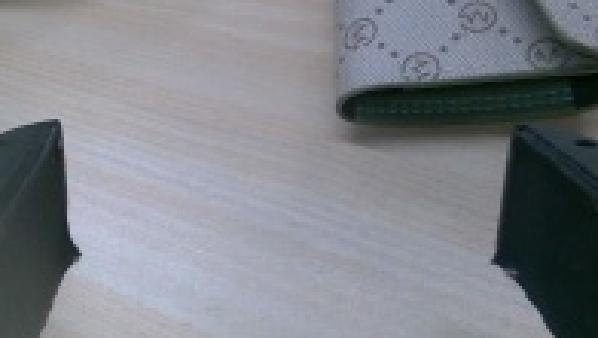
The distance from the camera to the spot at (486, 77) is 15.2 cm.
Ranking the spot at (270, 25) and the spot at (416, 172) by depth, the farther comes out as the spot at (270, 25).
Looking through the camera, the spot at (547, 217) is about 9.1 cm away.
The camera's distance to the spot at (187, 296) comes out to 15.4 cm.
